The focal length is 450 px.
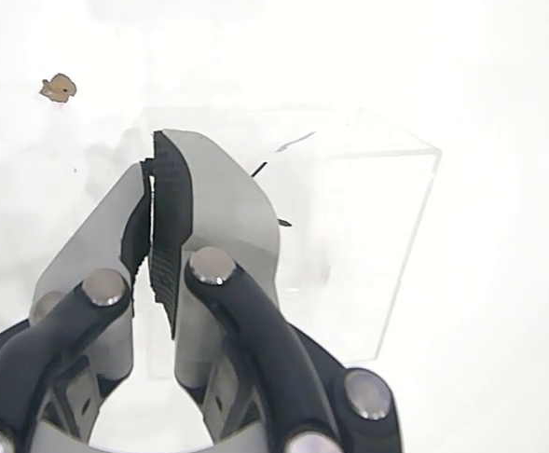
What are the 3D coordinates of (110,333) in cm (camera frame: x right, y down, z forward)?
(-2.9, 1.9, 7.9)

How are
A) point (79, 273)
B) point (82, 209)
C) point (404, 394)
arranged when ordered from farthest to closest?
point (404, 394)
point (82, 209)
point (79, 273)

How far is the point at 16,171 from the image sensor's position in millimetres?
169

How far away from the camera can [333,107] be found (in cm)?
19.5

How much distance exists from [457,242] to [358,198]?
0.057 metres

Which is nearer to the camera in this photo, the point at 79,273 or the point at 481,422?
the point at 79,273

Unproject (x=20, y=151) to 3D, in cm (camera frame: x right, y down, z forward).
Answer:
(-10.3, -2.7, 16.6)

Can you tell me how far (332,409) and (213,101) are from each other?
0.131m

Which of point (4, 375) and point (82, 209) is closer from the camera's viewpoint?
point (4, 375)

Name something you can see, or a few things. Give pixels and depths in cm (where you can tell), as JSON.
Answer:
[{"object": "tiny brown crumb", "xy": [59, 87], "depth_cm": 15.9}, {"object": "thin black strand", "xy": [285, 144]}]

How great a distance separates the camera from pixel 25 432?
6.0 centimetres

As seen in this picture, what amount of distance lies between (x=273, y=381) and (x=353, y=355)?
193 millimetres

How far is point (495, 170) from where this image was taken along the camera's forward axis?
231mm

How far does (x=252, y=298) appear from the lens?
8.3cm

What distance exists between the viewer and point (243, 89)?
18.1 centimetres

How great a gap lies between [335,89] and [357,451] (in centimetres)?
14.7

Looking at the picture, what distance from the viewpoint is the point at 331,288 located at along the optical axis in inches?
9.29

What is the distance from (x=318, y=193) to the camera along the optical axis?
21.2 cm
